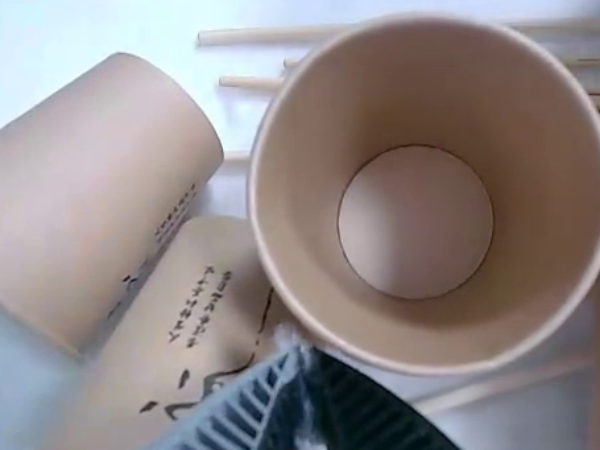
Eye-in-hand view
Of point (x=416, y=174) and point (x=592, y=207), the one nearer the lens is point (x=592, y=207).
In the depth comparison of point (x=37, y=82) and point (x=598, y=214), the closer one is point (x=598, y=214).
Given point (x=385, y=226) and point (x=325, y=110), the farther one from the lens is point (x=385, y=226).
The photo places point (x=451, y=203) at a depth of 194 mm.
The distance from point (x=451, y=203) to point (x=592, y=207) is 79 mm.
